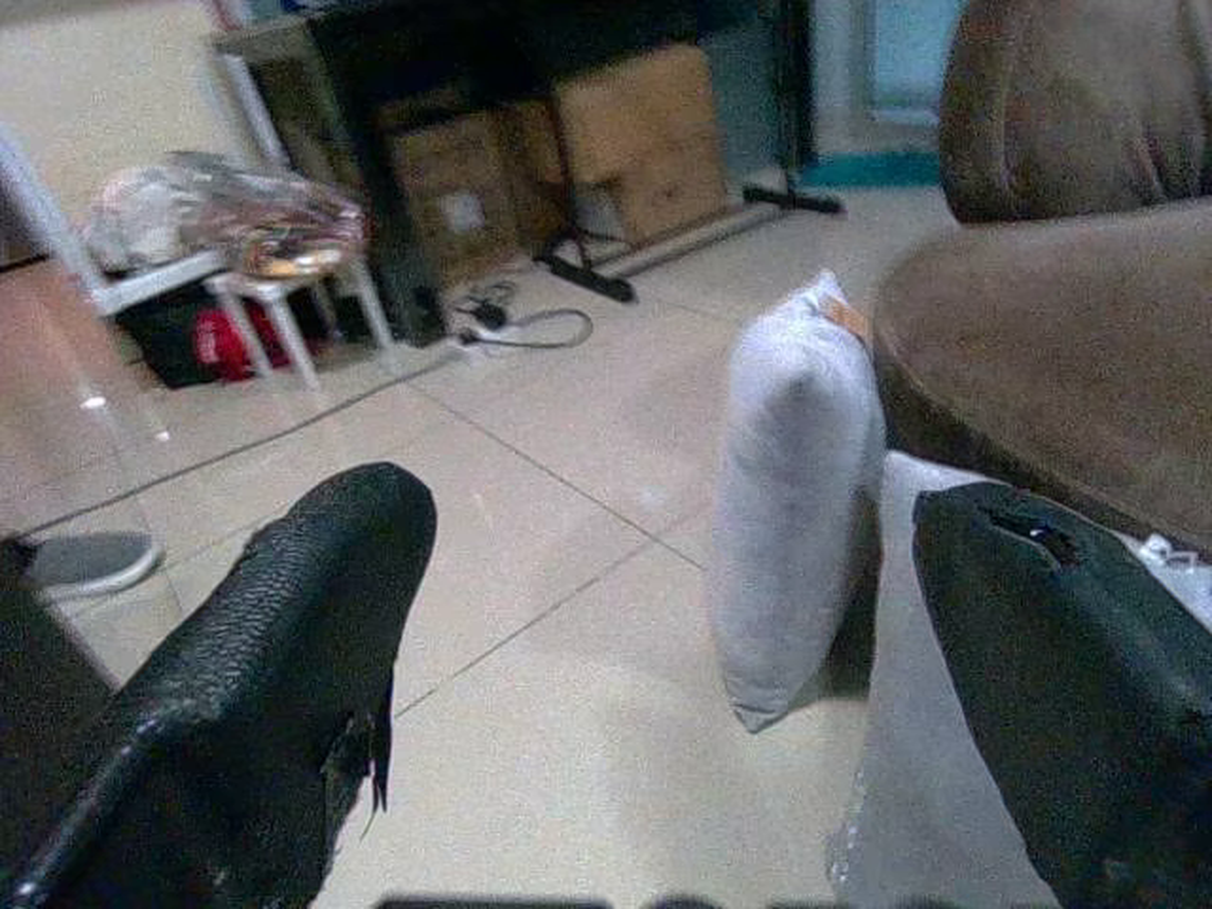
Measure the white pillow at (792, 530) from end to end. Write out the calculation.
Real size ~ 46.9 cm
Edges: (772, 724), (820, 272)
Apparent size = sqrt((820 - 772)**2 + (724 - 272)**2) = 455 px
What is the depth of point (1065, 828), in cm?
7.2
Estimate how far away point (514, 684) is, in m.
0.898
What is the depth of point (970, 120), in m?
0.739
